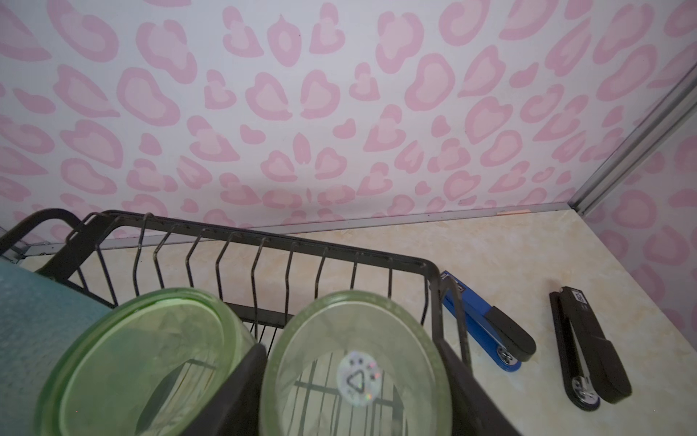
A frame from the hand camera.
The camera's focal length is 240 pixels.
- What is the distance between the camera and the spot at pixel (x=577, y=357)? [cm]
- Estimated at 34.0cm.
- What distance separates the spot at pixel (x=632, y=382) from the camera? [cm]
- It's about 33.4cm away.
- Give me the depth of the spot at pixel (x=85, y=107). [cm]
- 32.6cm, roughly.
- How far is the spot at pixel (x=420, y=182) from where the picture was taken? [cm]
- Estimated at 48.1cm.
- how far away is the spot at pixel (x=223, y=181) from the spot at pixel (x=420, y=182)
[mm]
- Around 369mm, point to point.
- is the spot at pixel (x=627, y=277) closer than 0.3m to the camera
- no
